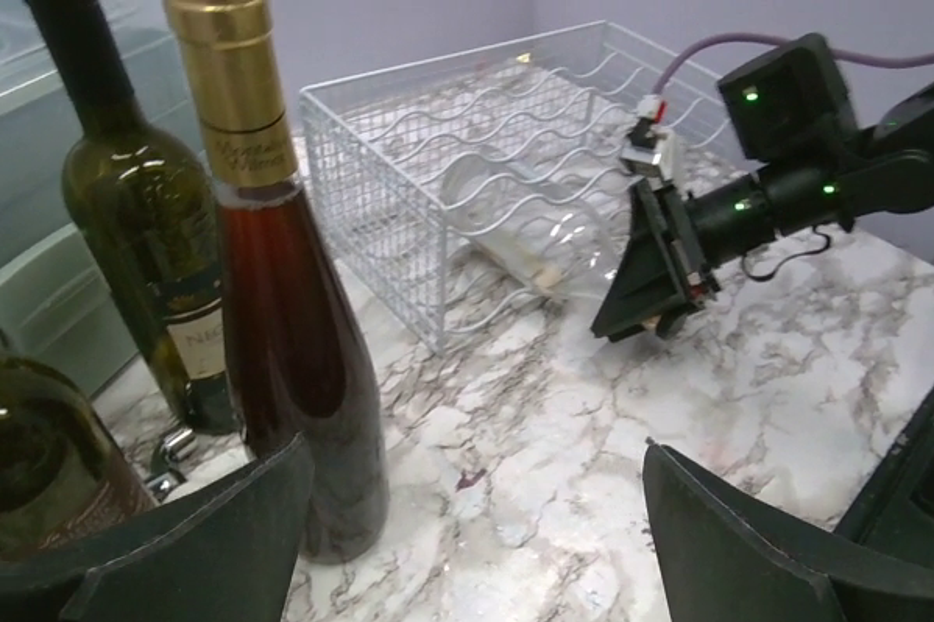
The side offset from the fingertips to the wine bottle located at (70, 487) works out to 159 millimeters left.
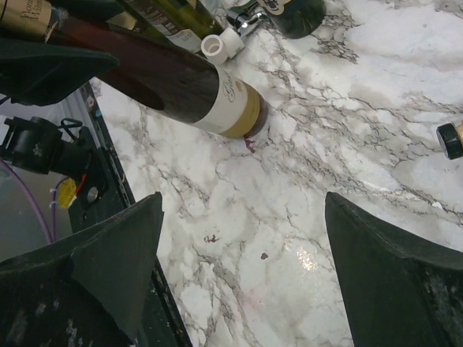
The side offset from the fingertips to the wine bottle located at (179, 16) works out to 99 millimeters left.
